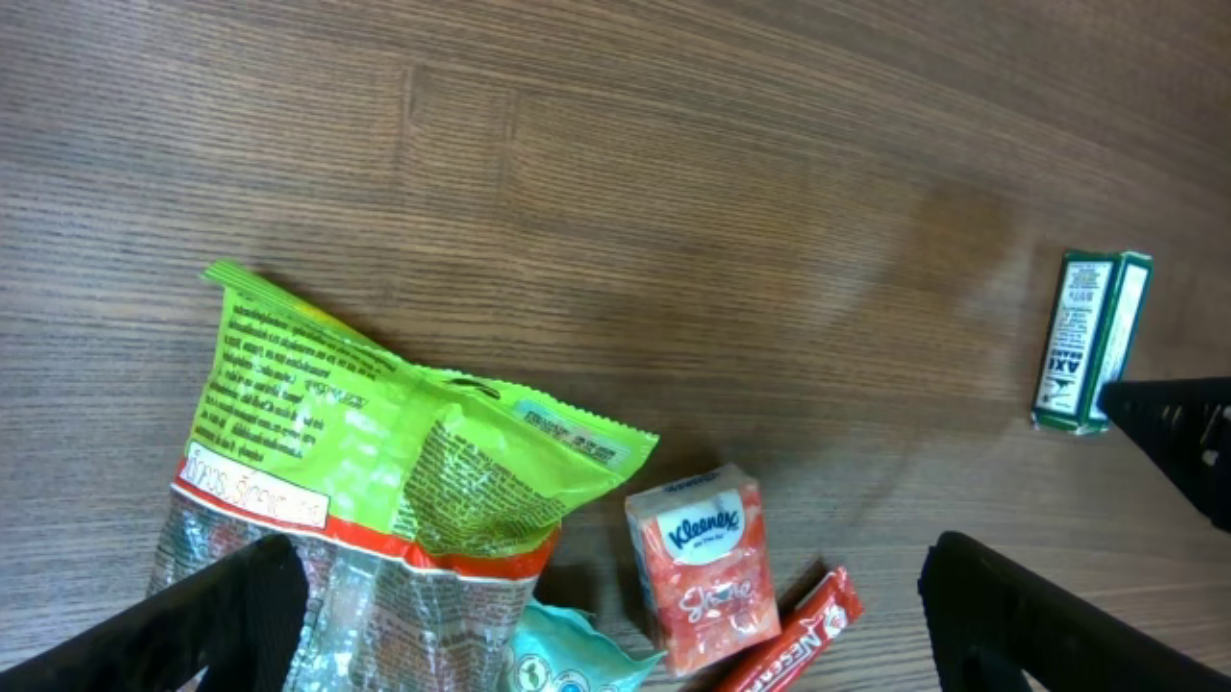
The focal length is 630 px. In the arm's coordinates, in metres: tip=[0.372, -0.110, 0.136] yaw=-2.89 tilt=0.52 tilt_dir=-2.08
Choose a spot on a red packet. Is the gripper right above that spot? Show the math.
Red packet: pixel (695, 518)
Spot straight below the gripper: (486, 424)
Gap right in the image ≈ 0.082 m
Gap up in the image ≈ -0.045 m
Image right, in the arm's axes = (cos(yaw), sin(yaw)) = (cos(-2.89), sin(-2.89)) = (-0.969, -0.249)
Image up, in the arm's axes = (-sin(yaw), cos(yaw)) = (0.249, -0.969)
Move = gap right × image right + gap up × image up = 0.082 × (-0.969, -0.249) + (-0.045) × (0.249, -0.969) = (-0.091, 0.023) m
New position = tip + move = (0.372, -0.110) + (-0.091, 0.023) = (0.281, -0.087) m
Length of the move = √((-0.091)² + 0.023²) = 0.094 m
Lined up (within 0.02 m)? 0.094 ≥ 0.02, so no
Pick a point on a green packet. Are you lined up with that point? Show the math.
Green packet: pixel (420, 468)
Spot straight below the gripper: (486, 424)
Gap right in the image ≈ -0.020 m
Gap up in the image ≈ -0.011 m
Image right, in the arm's axes = (cos(yaw), sin(yaw)) = (cos(-2.89), sin(-2.89)) = (-0.969, -0.249)
Image up, in the arm's axes = (-sin(yaw), cos(yaw)) = (0.249, -0.969)
Move = gap right × image right + gap up × image up = -0.020 × (-0.969, -0.249) + (-0.011) × (0.249, -0.969) = (0.017, 0.016) m
New position = tip + move = (0.372, -0.110) + (0.017, 0.016) = (0.389, -0.094) m
Length of the move = √(0.017² + 0.016²) = 0.023 m
Lined up (within 0.02 m)? 0.023 ≥ 0.02, so no
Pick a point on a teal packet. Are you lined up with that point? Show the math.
Teal packet: pixel (566, 660)
Spot straight below the gripper: (486, 424)
Gap right in the image ≈ 0.031 m
Gap up in the image ≈ -0.095 m
Image right, in the arm's axes = (cos(yaw), sin(yaw)) = (cos(-2.89), sin(-2.89)) = (-0.969, -0.249)
Image up, in the arm's axes = (-sin(yaw), cos(yaw)) = (0.249, -0.969)
Move = gap right × image right + gap up × image up = 0.031 × (-0.969, -0.249) + (-0.095) × (0.249, -0.969) = (-0.054, 0.084) m
New position = tip + move = (0.372, -0.110) + (-0.054, 0.084) = (0.318, -0.026) m
Length of the move = √((-0.054)² + 0.084²) = 0.100 m
Lined up (within 0.02 m)? 0.100 ≥ 0.02, so no
